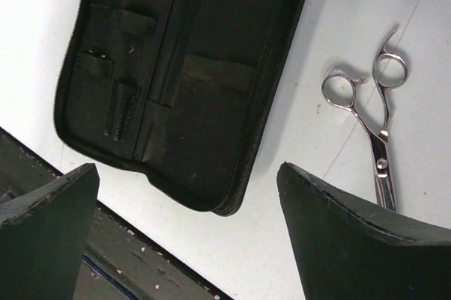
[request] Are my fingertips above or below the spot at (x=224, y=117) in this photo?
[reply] Below.
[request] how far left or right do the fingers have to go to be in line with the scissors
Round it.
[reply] Right by 6 inches.
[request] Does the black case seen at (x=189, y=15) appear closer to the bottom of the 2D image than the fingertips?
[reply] No.
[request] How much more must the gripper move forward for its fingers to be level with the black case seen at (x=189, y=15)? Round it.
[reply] 7 inches.
